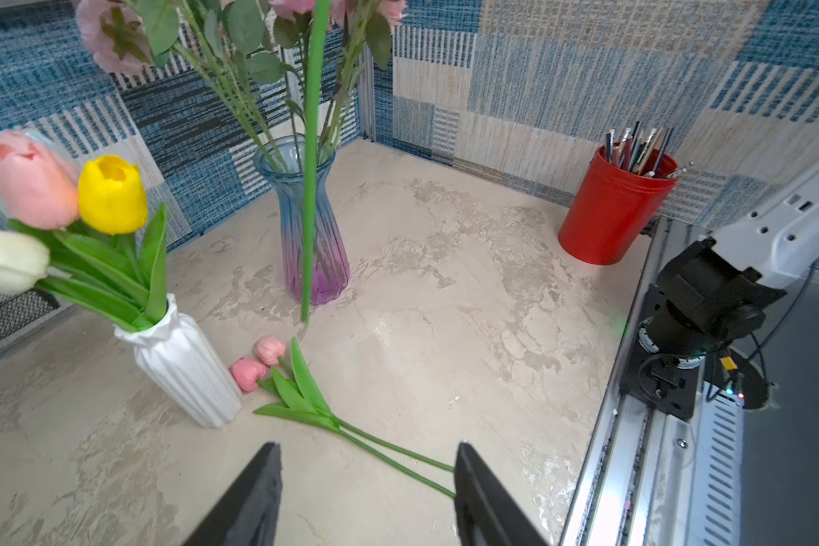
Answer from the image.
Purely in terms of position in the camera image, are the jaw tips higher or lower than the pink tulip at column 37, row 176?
In the camera image, the jaw tips appear lower than the pink tulip at column 37, row 176.
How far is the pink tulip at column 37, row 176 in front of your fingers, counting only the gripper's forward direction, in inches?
4.5 inches in the pointing direction.
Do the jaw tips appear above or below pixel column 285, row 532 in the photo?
The jaw tips appear above pixel column 285, row 532 in the photo.
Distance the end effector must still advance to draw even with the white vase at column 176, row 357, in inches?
Still 6.8 inches.
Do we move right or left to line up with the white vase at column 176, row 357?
Left, as far as I can tell.
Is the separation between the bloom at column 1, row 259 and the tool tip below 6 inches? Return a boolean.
False
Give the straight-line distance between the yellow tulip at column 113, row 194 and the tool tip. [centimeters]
19.1 centimeters, roughly.
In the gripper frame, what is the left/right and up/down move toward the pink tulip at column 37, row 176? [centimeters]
To line the gripper up with the pink tulip at column 37, row 176 in its own frame, it should move 17.8 centimeters left and 5.6 centimeters up.
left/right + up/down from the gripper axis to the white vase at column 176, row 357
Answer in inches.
The gripper should go 7.1 inches left and 4.3 inches down.
